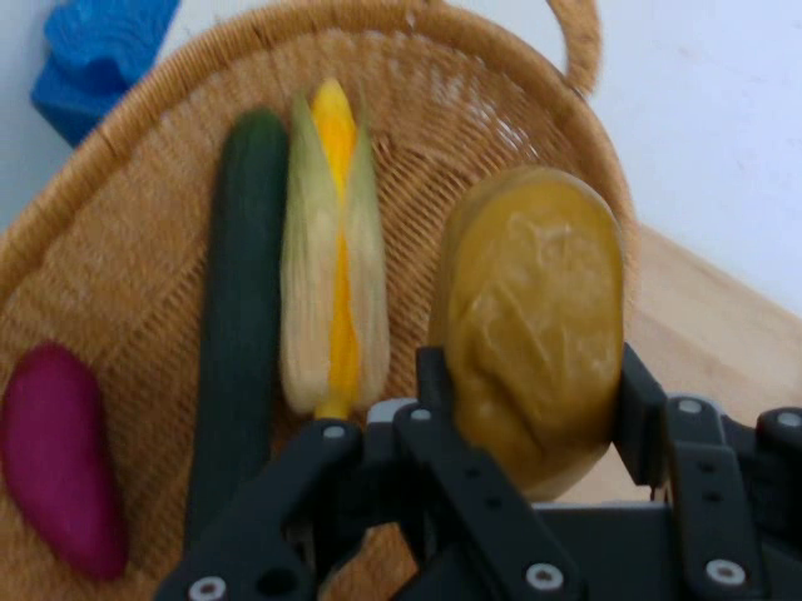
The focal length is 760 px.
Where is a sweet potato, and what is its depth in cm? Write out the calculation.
Location: (57, 457)
Opposite edges: (35, 348), (78, 570)
Size in the image = √((78 − 35)² + (570 − 348)²) = 226 px
Real size ≈ 10.9 cm
Distance = focal length × real size ÷ size in the image = 760 × 10.9 ÷ 226 = 36.7 cm
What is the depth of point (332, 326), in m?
0.34
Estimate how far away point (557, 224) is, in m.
0.17
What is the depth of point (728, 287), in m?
0.41
